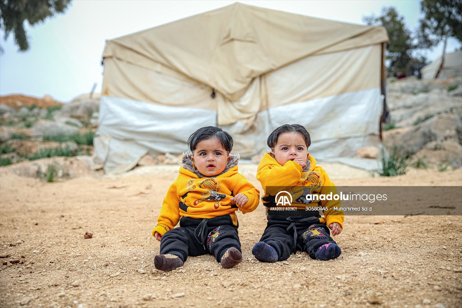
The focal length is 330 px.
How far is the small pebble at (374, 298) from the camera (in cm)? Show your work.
Edges: (367, 301), (381, 301)
Actual size ≈ 4.9 cm
Size in the image = 381 − 367 = 14 px
Depth = focal length × actual size / size in the image = 330 × 4.9 / 14 = 115.5 cm
